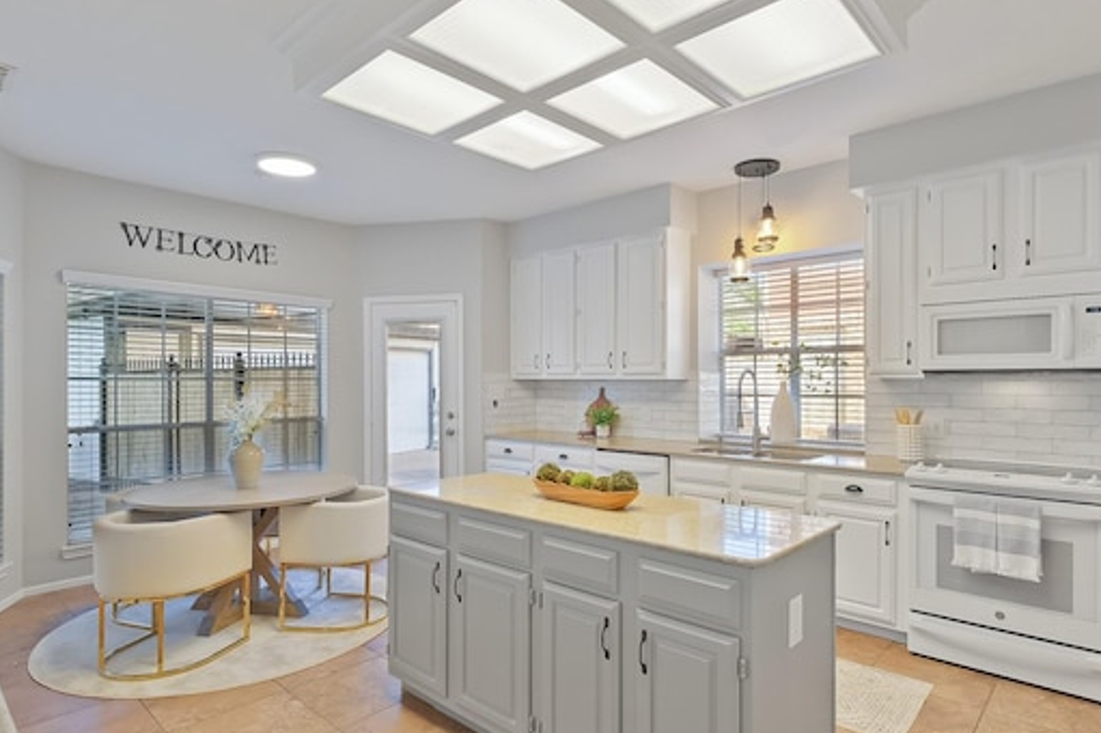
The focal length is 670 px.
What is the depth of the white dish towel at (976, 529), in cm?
318.9
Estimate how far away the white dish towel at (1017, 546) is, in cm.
307.6
